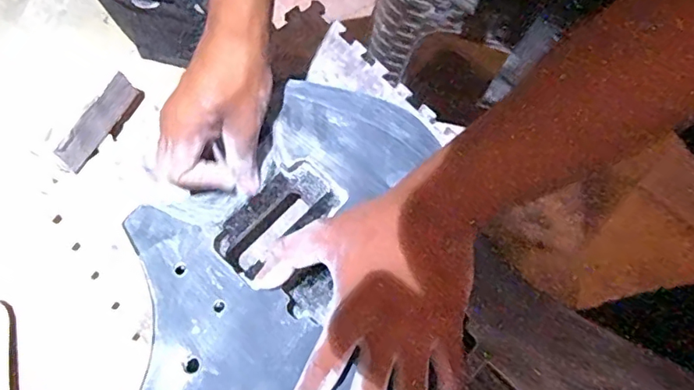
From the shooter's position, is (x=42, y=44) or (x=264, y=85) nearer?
(x=264, y=85)

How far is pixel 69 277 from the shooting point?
1.318 ft

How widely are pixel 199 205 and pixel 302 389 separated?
0.159 meters

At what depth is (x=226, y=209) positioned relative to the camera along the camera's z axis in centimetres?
40.1

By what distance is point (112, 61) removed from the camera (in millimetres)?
970

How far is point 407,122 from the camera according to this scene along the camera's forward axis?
414 mm

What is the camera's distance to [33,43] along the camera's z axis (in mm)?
940

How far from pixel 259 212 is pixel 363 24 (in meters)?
0.723

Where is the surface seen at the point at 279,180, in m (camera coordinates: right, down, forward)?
(-0.053, -0.012, 0.408)

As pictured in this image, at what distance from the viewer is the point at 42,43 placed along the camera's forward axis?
94.4 cm

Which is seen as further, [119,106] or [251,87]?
[119,106]

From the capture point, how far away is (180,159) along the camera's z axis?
36.3 centimetres

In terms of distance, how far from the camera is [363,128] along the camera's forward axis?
1.346ft

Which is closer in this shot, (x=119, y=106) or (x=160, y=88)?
(x=119, y=106)

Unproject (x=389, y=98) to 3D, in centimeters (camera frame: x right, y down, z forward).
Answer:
(3.7, -8.7, 47.1)

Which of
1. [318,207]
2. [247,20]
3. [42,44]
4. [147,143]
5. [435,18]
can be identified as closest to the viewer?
[247,20]

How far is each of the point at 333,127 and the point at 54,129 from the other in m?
0.731

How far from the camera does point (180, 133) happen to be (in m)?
0.357

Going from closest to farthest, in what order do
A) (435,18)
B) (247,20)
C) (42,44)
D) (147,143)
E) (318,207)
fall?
(247,20) < (318,207) < (147,143) < (435,18) < (42,44)

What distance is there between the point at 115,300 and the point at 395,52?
38.0 cm

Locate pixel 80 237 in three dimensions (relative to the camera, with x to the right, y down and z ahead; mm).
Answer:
(-217, 35, 411)

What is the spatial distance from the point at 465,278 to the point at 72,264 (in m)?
0.300

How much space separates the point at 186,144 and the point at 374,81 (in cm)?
19.1
